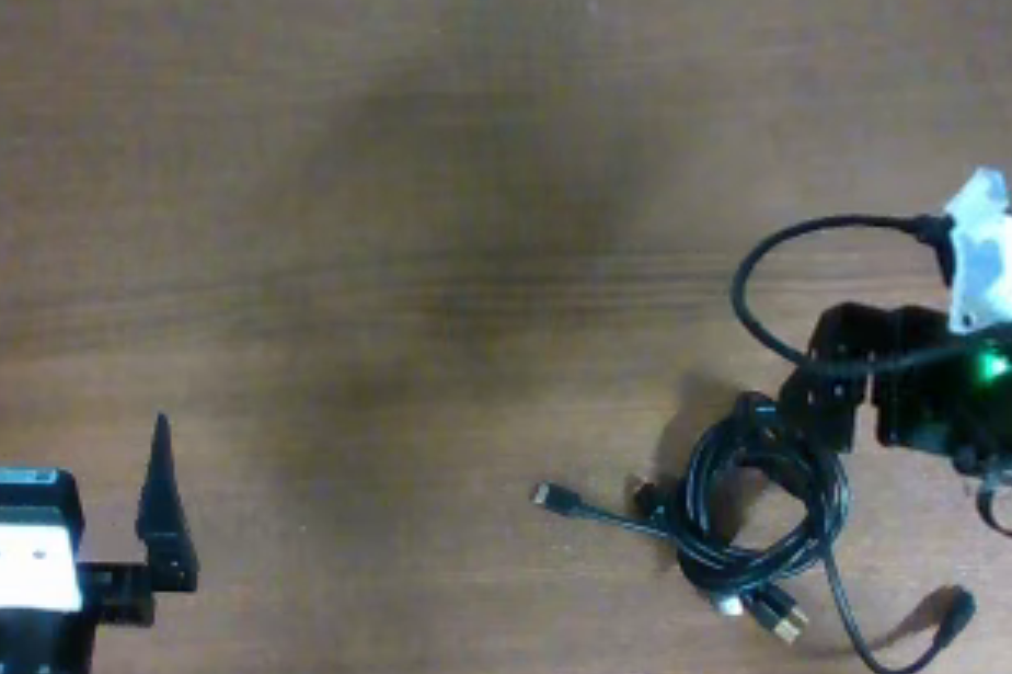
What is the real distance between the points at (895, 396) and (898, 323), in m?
0.03
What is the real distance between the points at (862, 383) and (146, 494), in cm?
34.0
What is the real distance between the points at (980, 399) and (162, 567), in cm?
38.5
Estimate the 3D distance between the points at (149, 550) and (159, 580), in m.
0.03
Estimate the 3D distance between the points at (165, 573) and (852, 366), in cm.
34.2
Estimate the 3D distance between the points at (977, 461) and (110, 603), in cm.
40.4
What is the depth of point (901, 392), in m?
0.66
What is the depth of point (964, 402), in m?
0.65
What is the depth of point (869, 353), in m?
0.68
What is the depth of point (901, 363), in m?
0.66
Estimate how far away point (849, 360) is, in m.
0.68
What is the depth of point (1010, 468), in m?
0.67
